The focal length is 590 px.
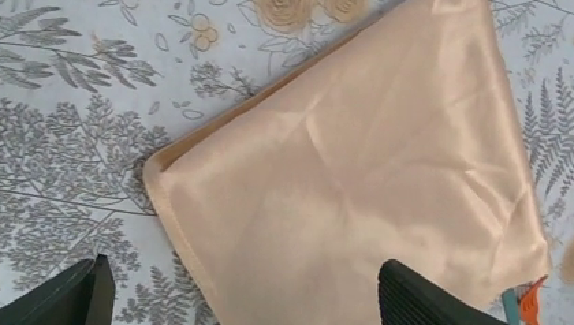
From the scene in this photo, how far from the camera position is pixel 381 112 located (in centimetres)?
35.8

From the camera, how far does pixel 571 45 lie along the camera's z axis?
0.462 metres

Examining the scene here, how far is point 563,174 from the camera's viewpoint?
0.486m

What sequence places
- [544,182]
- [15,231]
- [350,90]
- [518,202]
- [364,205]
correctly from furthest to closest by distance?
1. [544,182]
2. [518,202]
3. [364,205]
4. [350,90]
5. [15,231]

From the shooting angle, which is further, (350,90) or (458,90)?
(458,90)

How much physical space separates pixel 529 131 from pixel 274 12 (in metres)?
0.239

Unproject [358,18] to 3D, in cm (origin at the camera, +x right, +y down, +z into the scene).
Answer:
(4.1, -8.2, 34.5)

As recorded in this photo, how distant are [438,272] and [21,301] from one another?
0.354m

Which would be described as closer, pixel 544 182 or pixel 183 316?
pixel 183 316

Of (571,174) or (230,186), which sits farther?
(571,174)

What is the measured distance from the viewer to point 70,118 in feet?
0.866

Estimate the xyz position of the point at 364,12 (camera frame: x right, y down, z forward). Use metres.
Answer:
(0.044, -0.086, 0.347)

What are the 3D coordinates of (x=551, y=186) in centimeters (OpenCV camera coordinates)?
(21.0, 2.0, 48.0)

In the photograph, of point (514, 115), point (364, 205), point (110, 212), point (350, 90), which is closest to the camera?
point (110, 212)

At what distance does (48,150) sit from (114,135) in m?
0.031

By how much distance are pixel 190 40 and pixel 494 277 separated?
301 mm

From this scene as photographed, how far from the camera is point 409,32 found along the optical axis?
353mm

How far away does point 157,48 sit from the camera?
28.2 cm

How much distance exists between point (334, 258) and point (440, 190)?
0.306 ft

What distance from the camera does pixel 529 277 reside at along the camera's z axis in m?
0.467

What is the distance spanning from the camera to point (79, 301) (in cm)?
11.8

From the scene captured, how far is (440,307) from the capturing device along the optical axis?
106mm

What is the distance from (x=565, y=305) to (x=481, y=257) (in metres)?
0.141
